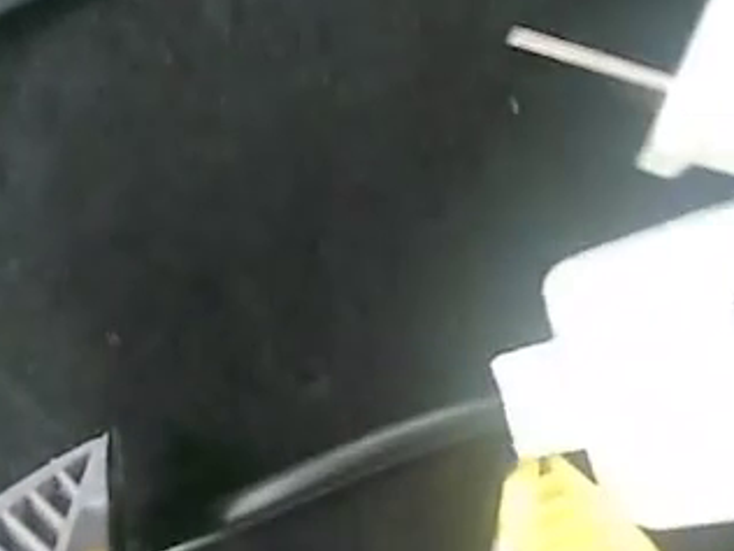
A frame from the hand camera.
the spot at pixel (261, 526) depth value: 123 mm
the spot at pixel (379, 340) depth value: 121 mm
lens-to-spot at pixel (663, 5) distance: 118 mm
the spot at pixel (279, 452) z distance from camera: 122 mm
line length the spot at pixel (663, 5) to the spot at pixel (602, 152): 16 mm
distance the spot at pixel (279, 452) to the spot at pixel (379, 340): 18 mm
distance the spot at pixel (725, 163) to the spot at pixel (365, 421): 46 mm
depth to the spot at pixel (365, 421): 122 mm
